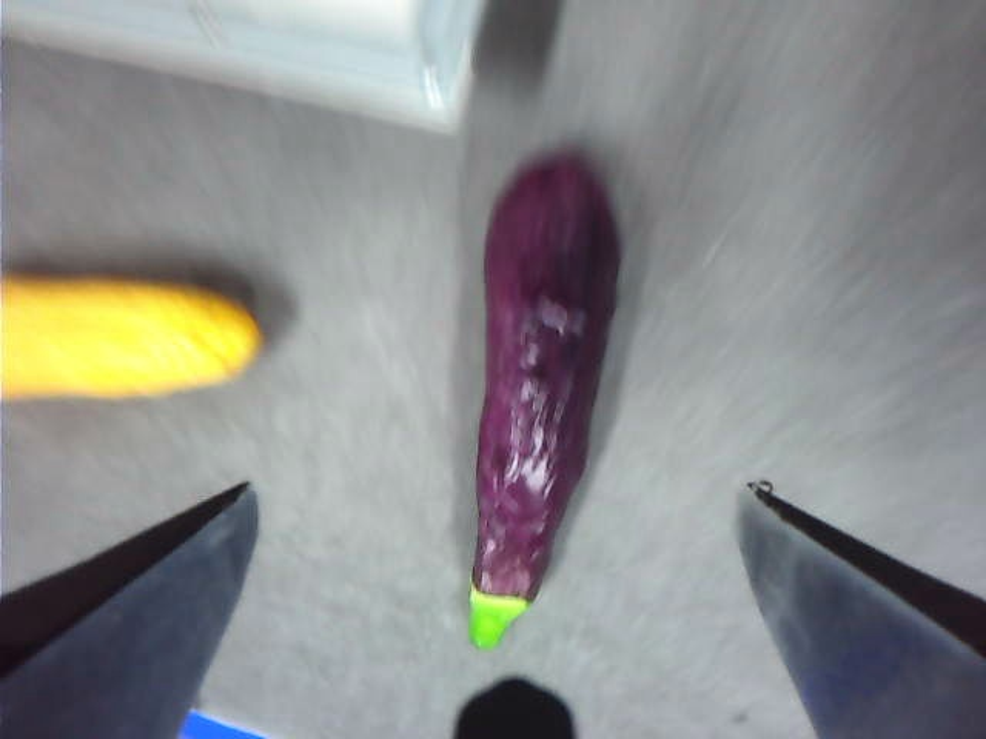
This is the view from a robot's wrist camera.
Which way must you shift to be aligned with the eggplant located at <552, 245>: left or right? Reply in plain English.
Easy: right.

How big a vertical shift, in the end effector's frame, aims the gripper at the eggplant located at <552, 245>? Reply in plain English.
Around 30 millimetres up, I think.

Going 70 millimetres along the direction the fingers point: short of the eggplant located at <552, 245> still?
yes

